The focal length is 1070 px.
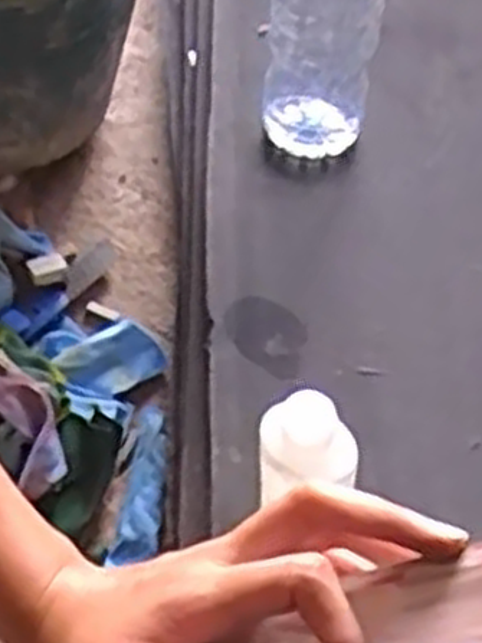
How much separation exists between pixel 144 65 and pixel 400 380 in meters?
0.331

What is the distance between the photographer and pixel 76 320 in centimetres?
60.7

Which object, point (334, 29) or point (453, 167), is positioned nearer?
point (334, 29)

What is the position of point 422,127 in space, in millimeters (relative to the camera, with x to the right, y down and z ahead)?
(103, -111, 610)

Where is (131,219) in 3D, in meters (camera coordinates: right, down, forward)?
(-0.068, -0.063, 0.656)

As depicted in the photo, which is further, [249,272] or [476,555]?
[249,272]

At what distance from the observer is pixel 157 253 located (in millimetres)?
639

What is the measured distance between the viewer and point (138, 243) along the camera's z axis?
0.643 meters

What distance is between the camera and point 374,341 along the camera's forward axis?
51.6 centimetres

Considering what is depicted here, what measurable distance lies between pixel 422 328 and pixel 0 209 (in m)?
0.259

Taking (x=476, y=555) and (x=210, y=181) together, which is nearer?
(x=476, y=555)

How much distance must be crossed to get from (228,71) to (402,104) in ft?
0.339

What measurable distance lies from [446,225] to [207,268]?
0.128 meters

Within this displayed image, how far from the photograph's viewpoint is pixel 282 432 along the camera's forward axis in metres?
0.397

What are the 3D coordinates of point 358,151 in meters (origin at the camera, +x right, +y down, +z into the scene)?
(0.066, -0.095, 0.597)

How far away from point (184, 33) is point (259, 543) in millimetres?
431

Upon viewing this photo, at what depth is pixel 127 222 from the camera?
2.148 ft

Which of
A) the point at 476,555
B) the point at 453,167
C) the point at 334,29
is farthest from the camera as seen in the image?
the point at 453,167

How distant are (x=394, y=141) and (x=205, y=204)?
116 millimetres

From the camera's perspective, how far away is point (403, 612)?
33.6 cm

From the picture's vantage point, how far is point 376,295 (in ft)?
1.754

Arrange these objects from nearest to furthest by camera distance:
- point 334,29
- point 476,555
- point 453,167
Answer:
point 476,555, point 334,29, point 453,167

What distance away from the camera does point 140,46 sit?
73.5 cm
